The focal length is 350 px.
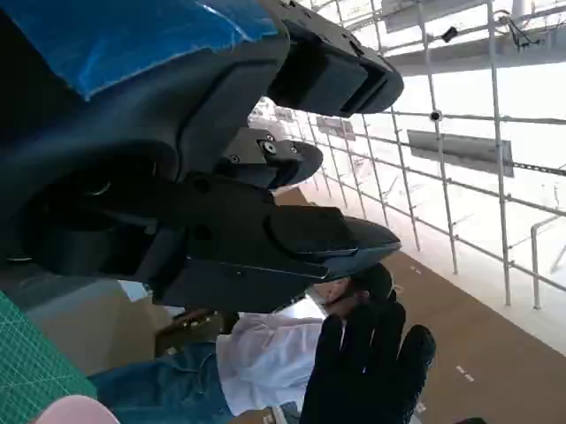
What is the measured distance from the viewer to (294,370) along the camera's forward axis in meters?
0.813

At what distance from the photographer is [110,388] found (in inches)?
30.63
